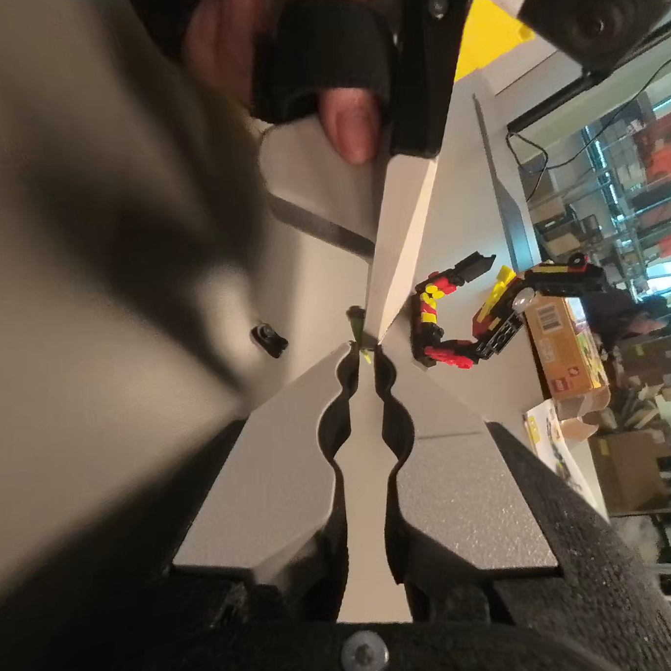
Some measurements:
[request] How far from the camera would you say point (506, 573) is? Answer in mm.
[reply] 57 mm
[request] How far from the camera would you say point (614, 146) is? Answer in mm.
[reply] 3113 mm
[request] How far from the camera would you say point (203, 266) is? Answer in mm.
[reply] 156 mm
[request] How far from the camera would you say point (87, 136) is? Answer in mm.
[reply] 143 mm
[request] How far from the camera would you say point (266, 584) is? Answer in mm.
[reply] 60 mm
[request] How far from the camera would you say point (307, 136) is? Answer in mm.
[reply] 139 mm
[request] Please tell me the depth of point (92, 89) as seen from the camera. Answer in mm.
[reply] 151 mm
